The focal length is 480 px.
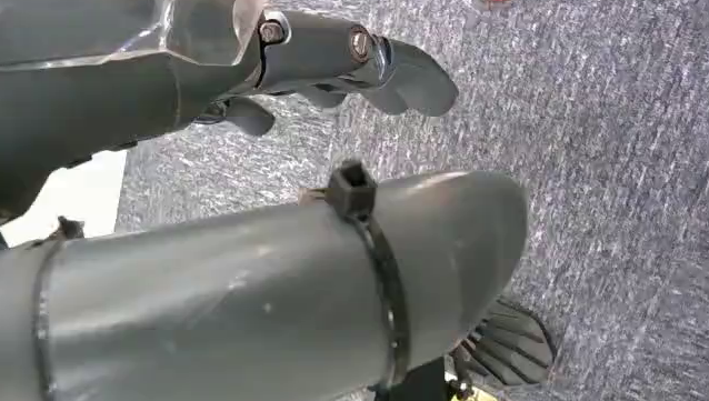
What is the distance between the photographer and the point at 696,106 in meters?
0.511

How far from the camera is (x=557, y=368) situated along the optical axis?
578 millimetres

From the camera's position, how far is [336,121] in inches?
30.71

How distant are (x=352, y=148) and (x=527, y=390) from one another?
0.424m

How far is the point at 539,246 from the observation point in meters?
0.596

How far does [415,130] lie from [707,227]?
14.30 inches

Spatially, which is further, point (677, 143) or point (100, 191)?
point (100, 191)

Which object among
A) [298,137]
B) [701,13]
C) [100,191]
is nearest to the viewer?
[701,13]

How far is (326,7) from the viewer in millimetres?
791

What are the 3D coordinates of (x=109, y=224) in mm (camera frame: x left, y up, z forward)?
(619, -62, 1167)

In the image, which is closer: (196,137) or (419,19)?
(419,19)

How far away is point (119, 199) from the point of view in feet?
3.786

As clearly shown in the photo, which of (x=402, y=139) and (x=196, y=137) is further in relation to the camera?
(x=196, y=137)

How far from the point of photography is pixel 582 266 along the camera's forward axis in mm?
566

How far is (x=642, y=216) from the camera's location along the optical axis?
0.534 metres

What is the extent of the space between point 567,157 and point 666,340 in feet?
0.748

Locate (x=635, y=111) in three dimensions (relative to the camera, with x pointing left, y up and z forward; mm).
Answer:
(-309, 98, 542)

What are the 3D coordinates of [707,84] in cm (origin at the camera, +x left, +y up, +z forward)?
(-36.0, 11.8, 50.6)

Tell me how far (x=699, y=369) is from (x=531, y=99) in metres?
0.350

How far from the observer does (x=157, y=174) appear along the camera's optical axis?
1060 millimetres

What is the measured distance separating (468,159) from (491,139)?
4.0 cm

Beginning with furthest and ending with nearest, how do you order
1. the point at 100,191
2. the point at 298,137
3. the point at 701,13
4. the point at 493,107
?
the point at 100,191 → the point at 298,137 → the point at 493,107 → the point at 701,13

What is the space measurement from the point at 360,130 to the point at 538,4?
11.52 inches
